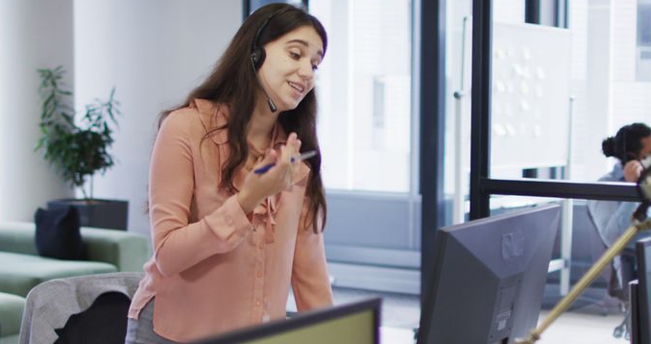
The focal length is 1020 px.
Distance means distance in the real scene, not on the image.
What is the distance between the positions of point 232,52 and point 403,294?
16.5 ft

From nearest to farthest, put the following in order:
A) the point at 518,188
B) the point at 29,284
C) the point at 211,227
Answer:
the point at 211,227, the point at 518,188, the point at 29,284

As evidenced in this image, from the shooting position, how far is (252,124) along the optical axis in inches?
84.5

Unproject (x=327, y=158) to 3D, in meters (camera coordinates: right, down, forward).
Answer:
(0.02, -0.10, 7.50)

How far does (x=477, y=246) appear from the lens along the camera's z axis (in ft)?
5.71

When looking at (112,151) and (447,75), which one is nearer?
(447,75)

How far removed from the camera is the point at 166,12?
6.94m

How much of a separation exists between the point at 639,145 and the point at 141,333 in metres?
3.36

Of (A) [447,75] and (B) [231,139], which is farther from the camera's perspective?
(A) [447,75]

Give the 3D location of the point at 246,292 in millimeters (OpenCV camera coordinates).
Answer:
(-160, 244, 2069)

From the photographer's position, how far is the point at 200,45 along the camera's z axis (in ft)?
22.4

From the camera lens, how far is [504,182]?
2682mm

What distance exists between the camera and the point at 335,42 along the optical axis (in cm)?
738

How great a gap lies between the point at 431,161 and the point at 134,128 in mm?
2311

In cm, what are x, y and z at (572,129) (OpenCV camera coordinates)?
(143, -25, 585)

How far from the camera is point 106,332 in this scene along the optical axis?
2.63 m

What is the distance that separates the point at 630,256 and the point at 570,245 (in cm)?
108

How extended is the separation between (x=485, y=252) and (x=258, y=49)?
683 mm

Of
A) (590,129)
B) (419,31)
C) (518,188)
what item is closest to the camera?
(518,188)

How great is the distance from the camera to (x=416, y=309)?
6.44m

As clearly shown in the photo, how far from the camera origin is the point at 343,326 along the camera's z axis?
3.56 feet

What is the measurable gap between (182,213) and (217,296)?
0.61ft

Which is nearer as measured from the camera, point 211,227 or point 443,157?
point 211,227
